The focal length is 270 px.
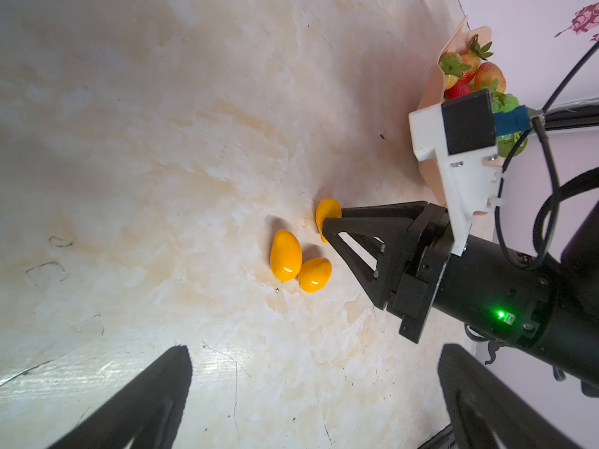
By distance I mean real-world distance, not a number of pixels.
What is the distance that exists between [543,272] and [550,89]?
2.491 ft

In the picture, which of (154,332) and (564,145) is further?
(564,145)

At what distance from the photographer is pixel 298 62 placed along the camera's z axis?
217 millimetres

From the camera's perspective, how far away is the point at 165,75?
0.156 meters

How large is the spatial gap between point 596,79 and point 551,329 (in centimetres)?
79.3

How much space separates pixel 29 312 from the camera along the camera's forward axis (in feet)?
0.436

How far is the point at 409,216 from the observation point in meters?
0.216

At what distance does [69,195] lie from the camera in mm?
136

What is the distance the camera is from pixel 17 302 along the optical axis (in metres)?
0.130

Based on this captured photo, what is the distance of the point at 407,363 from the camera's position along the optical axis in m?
0.408

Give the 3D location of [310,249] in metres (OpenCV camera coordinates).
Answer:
(0.011, 0.022, 0.250)

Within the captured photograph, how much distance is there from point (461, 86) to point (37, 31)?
387mm

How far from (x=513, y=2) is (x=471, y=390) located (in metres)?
0.664

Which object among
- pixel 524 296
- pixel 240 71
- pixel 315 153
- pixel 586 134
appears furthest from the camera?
pixel 586 134

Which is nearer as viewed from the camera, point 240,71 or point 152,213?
point 152,213

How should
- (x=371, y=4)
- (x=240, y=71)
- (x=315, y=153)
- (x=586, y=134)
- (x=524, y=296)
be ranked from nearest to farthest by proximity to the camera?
(x=524, y=296)
(x=240, y=71)
(x=315, y=153)
(x=371, y=4)
(x=586, y=134)

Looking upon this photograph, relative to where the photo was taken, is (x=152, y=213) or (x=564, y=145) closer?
(x=152, y=213)

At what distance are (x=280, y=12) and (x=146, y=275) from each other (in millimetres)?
202

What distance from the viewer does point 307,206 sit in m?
0.240

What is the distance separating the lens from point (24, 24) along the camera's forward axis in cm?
11.9

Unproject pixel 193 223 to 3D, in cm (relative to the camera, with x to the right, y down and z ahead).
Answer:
(-6.9, -0.1, 17.7)

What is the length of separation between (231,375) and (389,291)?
5.25 inches

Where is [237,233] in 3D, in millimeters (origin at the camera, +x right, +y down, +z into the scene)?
(-45, 6, 198)
